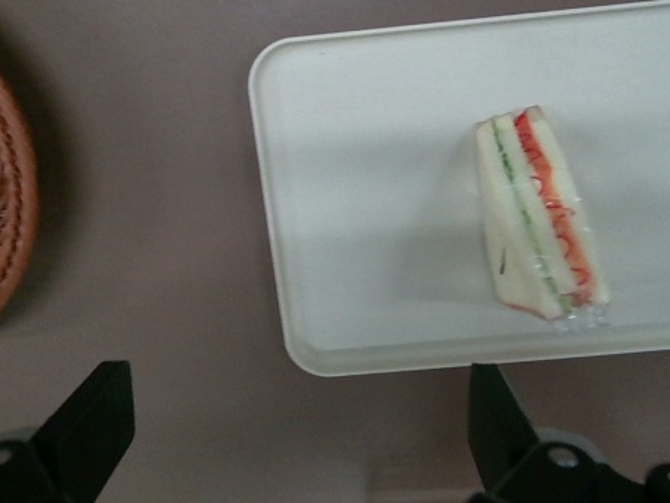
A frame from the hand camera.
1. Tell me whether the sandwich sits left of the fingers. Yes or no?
No.
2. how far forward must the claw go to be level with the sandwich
20 cm.
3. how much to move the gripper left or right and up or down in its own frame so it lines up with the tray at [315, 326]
Left 1 cm and down 11 cm.
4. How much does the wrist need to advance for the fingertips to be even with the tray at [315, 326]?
28 cm.
